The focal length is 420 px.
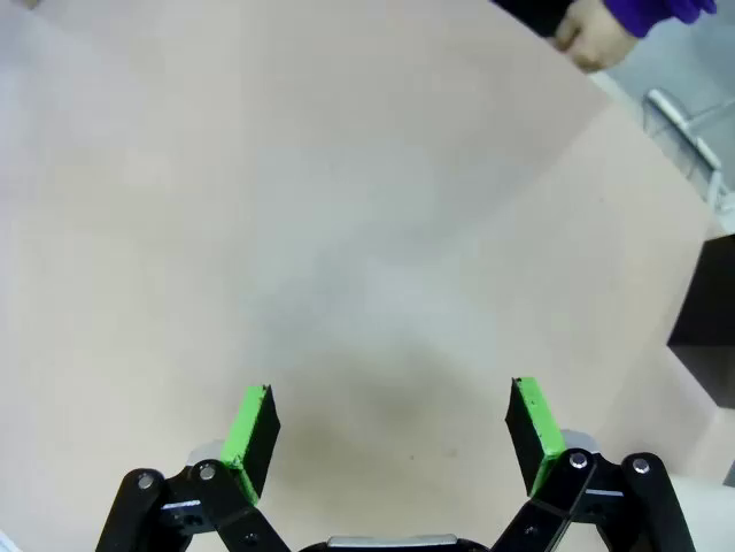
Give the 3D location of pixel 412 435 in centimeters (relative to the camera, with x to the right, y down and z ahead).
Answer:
(2.8, 9.4, 25.0)

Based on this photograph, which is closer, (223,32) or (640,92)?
(223,32)

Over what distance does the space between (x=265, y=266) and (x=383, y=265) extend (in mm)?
72

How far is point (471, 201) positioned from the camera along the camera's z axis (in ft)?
0.88

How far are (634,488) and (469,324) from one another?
187mm

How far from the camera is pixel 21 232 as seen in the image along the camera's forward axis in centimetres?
22.9

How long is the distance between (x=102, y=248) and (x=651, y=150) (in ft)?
1.44

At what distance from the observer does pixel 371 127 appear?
264mm

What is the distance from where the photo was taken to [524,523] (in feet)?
0.23

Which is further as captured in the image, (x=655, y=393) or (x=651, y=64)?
(x=651, y=64)

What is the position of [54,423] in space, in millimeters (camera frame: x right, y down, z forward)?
(-218, 96, 221)

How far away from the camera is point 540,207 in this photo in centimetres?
27.4

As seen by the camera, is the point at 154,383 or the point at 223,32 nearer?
the point at 154,383

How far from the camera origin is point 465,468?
252mm

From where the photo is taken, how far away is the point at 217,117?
0.25 metres

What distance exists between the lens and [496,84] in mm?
279

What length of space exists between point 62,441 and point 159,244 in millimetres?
158
